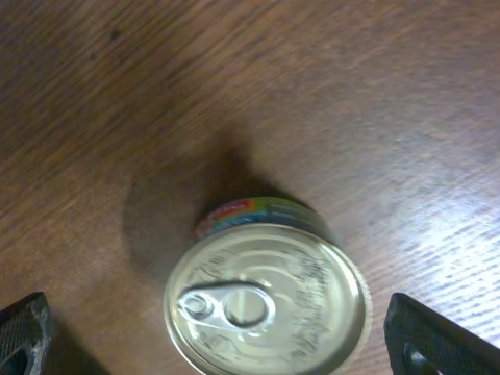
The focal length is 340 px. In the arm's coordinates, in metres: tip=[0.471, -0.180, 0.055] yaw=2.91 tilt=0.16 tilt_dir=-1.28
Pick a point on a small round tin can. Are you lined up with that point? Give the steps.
Small round tin can: pixel (269, 302)
Where the gripper would land: (227, 258)
Error right in the image ≈ 0.016 m
Error up in the image ≈ -0.019 m
Image right, in the arm's axes = (cos(yaw), sin(yaw)) = (cos(2.91), sin(2.91)) = (-0.973, 0.230)
Image up, in the arm's axes = (-sin(yaw), cos(yaw)) = (-0.230, -0.973)
Move = error right · image right + error up · image up = 0.016 · (-0.973, 0.230) + (-0.019) · (-0.230, -0.973) = (-0.011, 0.022) m
Goal = tip + move = (0.471, -0.180) + (-0.011, 0.022) = (0.460, -0.158) m
Length of the move = √((-0.011)² + 0.022²) = 0.025 m
Lined up (within 0.02 m)? 0.025 ≥ 0.02, so no
